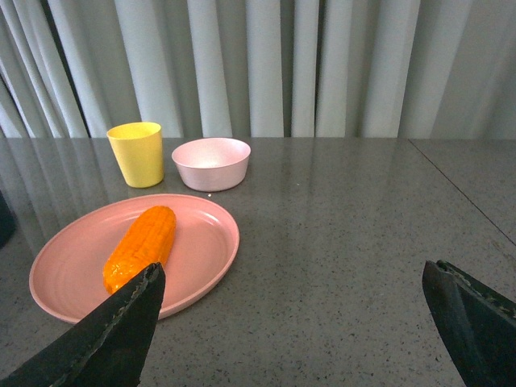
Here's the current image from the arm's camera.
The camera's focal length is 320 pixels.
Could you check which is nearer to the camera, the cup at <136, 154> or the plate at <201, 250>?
The plate is nearer the lens.
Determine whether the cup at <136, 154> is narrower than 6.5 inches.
yes
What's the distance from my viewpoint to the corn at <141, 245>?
11.6 inches.
